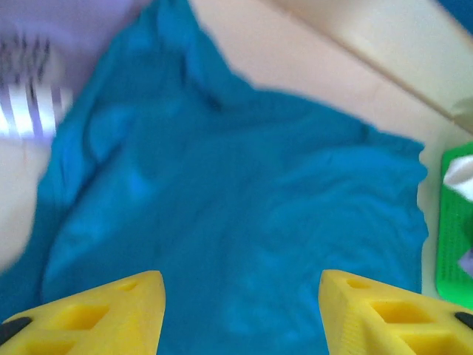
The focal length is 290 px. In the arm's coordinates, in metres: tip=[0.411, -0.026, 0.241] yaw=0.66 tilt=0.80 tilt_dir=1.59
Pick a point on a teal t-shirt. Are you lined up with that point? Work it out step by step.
Teal t-shirt: pixel (244, 222)
Where the gripper would land if lowered straight down: (124, 245)
Error right in the image ≈ 0.134 m
Error up in the image ≈ 0.021 m
Image right, in the arm's axes = (cos(yaw), sin(yaw)) = (cos(0.66), sin(0.66)) = (0.790, 0.613)
Image up, in the arm's axes = (-sin(yaw), cos(yaw)) = (-0.613, 0.790)
Move = error right * image right + error up * image up = 0.134 * (0.790, 0.613) + 0.021 * (-0.613, 0.790) = (0.093, 0.099) m
Target = tip + move = (0.411, -0.026) + (0.093, 0.099) = (0.504, 0.073) m
Distance to move = sqrt(0.093^2 + 0.099^2) = 0.136 m
Lined up (within 0.02 m)? 0.136 >= 0.02, so no
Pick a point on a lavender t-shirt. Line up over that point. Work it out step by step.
Lavender t-shirt: pixel (66, 22)
Where the gripper would land if lowered straight down: (124, 245)
Error right in the image ≈ -0.063 m
Error up in the image ≈ 0.192 m
Image right, in the arm's axes = (cos(yaw), sin(yaw)) = (cos(0.66), sin(0.66)) = (0.790, 0.613)
Image up, in the arm's axes = (-sin(yaw), cos(yaw)) = (-0.613, 0.790)
Move = error right * image right + error up * image up = -0.063 * (0.790, 0.613) + 0.192 * (-0.613, 0.790) = (-0.167, 0.113) m
Target = tip + move = (0.411, -0.026) + (-0.167, 0.113) = (0.244, 0.087) m
Distance to move = sqrt((-0.167)^2 + 0.113^2) = 0.202 m
Already lined up (within 0.02 m)? 0.202 >= 0.02, so no
